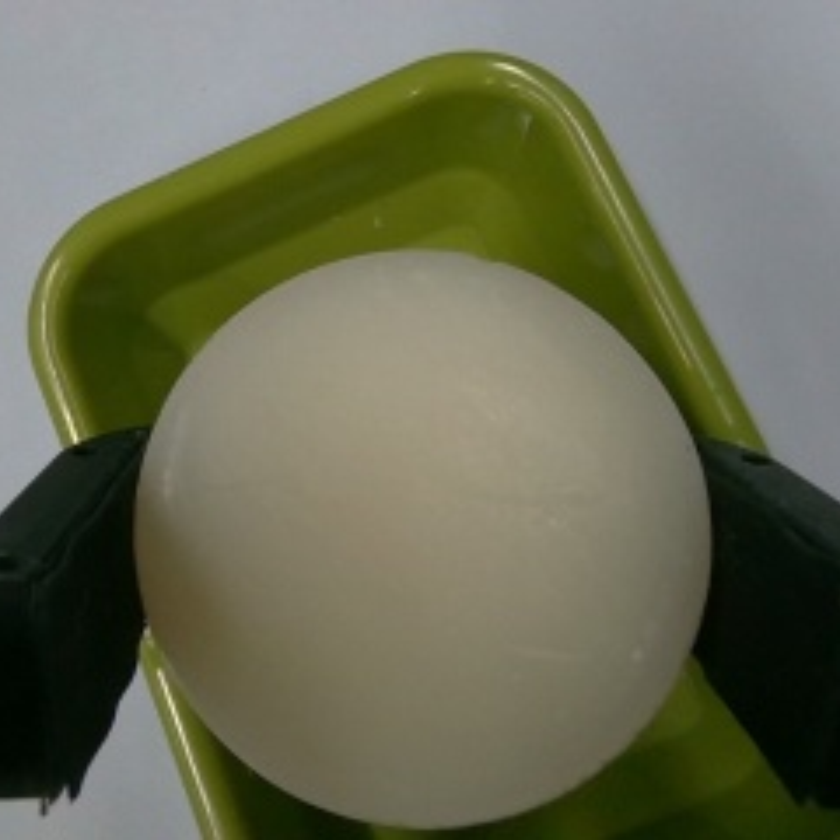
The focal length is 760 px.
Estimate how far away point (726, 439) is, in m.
0.11
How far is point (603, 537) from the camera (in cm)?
7.1
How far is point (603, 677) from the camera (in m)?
0.07
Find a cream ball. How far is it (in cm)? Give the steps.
Position in the image: (421, 502)
Opposite edges: (138, 540), (708, 540)
Size in pixels = 708 - 138 = 570 px
Real size ~ 5.8 cm
Distance = focal length * real size / size in pixels = 760 * 5.8 / 570 = 7.7 cm
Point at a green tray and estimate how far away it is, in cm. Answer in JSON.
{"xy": [453, 159], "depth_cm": 12.9}
